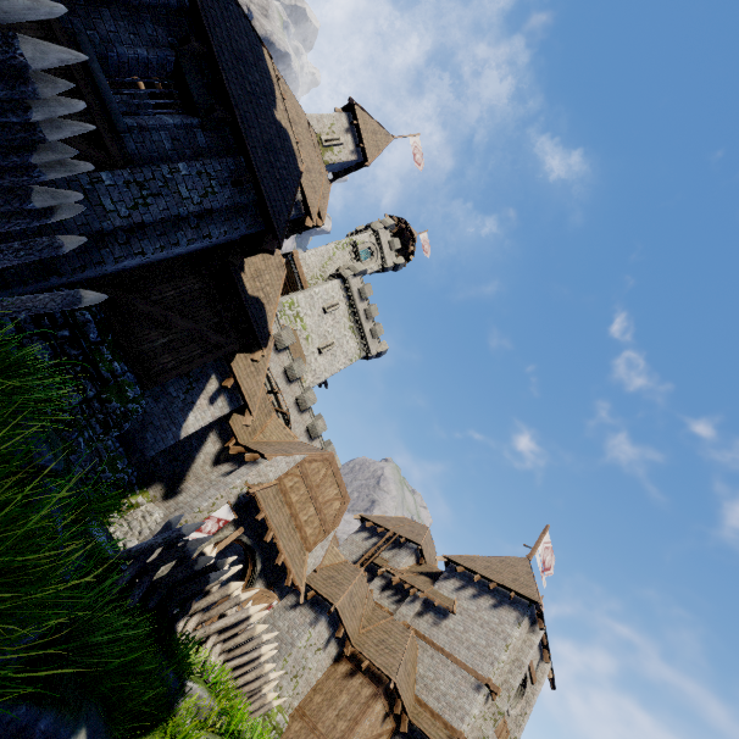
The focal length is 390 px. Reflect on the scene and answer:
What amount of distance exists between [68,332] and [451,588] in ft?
85.5

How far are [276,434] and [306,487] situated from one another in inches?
154

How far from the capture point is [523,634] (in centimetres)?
2294

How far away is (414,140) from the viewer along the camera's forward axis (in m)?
33.3

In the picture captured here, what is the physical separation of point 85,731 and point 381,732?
63.1ft

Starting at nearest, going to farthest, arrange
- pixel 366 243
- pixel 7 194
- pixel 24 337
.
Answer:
pixel 7 194 < pixel 24 337 < pixel 366 243

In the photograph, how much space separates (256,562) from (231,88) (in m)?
16.9

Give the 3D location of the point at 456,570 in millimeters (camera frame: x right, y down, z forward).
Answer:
(5846, 13548, 26370)

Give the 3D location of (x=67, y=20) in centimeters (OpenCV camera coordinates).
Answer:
(-537, -620, 692)

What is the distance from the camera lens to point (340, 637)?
19733 millimetres

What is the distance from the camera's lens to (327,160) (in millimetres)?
25447

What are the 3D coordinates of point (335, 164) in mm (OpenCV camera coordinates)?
(-2299, -13825, 26245)

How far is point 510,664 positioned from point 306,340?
31.7 m

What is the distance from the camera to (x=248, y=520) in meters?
16.8

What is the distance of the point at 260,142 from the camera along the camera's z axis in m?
9.55

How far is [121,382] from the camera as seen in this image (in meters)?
9.83

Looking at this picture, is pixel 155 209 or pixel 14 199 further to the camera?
pixel 155 209

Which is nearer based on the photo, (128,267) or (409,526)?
(128,267)

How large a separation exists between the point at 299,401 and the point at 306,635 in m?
19.1

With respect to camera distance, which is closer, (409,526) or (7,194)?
(7,194)

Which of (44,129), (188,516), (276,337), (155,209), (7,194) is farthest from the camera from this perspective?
(276,337)

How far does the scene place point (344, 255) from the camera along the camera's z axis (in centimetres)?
4815

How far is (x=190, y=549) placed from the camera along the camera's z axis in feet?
27.7
